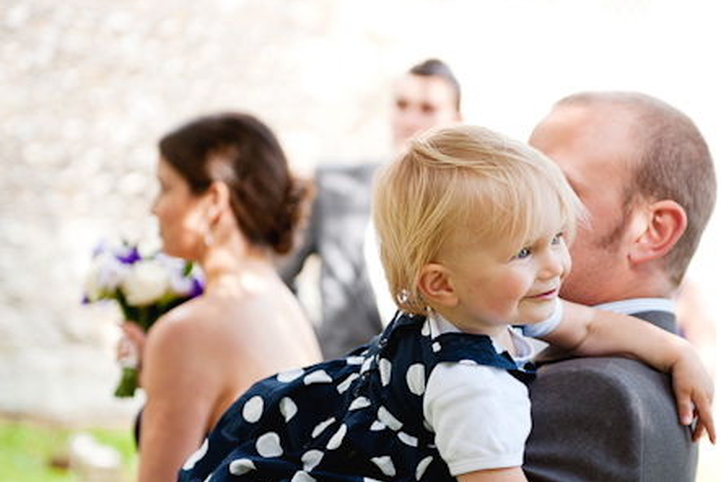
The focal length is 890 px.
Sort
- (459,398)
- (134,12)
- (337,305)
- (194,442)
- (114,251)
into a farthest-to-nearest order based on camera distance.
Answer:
1. (134,12)
2. (337,305)
3. (114,251)
4. (194,442)
5. (459,398)

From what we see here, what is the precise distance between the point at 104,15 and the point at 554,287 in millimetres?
6375

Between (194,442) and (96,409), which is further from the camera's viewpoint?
(96,409)

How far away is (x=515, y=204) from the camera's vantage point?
4.96 ft

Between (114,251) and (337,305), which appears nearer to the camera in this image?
(114,251)

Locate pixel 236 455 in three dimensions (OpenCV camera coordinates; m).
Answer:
(-0.25, 0.44, 1.81)

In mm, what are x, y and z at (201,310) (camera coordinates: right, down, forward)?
(-479, 208, 2691)

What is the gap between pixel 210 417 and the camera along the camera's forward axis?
264 cm

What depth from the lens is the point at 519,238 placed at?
1523mm

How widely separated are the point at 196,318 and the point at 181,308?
8cm

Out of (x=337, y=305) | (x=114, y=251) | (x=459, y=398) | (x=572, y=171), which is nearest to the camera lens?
(x=459, y=398)

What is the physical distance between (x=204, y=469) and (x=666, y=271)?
112cm

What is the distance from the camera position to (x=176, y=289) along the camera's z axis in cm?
316

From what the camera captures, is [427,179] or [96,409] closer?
[427,179]

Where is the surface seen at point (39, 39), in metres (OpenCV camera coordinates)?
(-2.52, -1.58, 7.16)

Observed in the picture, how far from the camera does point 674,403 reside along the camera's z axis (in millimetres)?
1756

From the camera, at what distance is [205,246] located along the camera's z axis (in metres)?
2.94

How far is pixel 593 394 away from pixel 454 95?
3.38 meters

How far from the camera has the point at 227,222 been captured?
9.65ft

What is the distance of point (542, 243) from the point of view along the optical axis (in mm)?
1565

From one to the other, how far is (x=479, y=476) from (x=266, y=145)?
1817mm

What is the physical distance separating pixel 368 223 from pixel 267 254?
5.96 feet

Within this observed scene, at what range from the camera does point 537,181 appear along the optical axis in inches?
61.1
